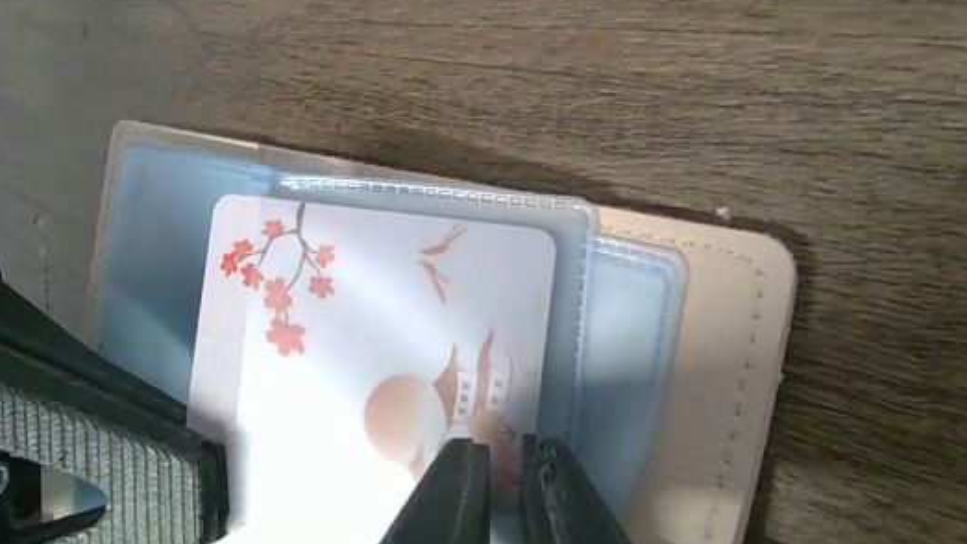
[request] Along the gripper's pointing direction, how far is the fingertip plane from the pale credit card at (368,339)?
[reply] Approximately 1.6 cm.
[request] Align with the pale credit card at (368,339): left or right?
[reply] Left.
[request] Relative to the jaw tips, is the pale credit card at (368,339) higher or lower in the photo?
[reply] Higher.
